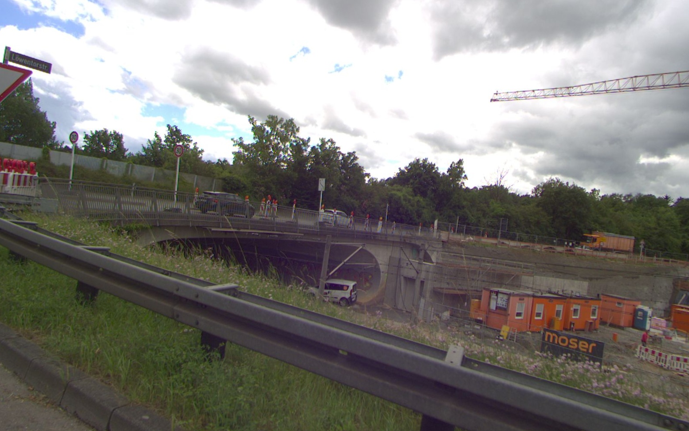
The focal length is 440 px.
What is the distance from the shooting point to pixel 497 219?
68.8 meters

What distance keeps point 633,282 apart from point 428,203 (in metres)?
28.3

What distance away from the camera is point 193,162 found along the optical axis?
43663mm

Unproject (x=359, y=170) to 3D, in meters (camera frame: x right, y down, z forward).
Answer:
(2.04, -5.91, 59.10)

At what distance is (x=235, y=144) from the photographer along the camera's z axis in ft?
158

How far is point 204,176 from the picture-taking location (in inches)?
1701

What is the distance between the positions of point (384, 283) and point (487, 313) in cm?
944

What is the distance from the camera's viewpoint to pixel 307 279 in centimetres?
3978

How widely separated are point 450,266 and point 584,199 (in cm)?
4838

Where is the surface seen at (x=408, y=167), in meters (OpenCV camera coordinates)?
(10.31, -7.50, 69.90)

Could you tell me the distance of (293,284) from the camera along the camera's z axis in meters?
39.4

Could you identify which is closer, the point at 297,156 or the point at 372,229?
the point at 372,229

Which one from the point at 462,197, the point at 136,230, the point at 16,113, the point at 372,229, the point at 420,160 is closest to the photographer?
the point at 136,230

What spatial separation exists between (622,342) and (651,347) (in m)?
2.18

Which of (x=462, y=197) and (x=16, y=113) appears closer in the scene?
(x=16, y=113)

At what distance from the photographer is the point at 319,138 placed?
180ft

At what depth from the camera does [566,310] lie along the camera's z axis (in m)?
37.5

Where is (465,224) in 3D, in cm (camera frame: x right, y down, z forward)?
(1841, 126, 6582)

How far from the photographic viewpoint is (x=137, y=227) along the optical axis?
17804mm

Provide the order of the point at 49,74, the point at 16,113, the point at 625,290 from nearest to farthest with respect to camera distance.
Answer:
the point at 49,74, the point at 16,113, the point at 625,290

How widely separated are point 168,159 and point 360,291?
989 inches

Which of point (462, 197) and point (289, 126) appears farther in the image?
point (462, 197)

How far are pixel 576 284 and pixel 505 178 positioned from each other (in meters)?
31.0
